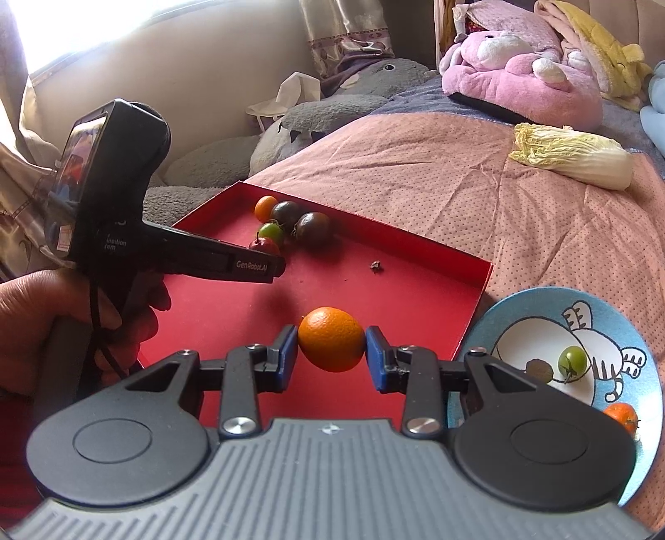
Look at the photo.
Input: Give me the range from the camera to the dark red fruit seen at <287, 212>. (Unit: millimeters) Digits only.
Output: 331
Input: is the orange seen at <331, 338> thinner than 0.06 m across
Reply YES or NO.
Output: YES
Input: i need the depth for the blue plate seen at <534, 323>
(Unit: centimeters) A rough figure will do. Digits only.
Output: 22
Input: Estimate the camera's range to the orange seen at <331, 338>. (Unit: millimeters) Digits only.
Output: 128
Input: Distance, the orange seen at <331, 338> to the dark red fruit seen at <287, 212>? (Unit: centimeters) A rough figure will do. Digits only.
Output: 22
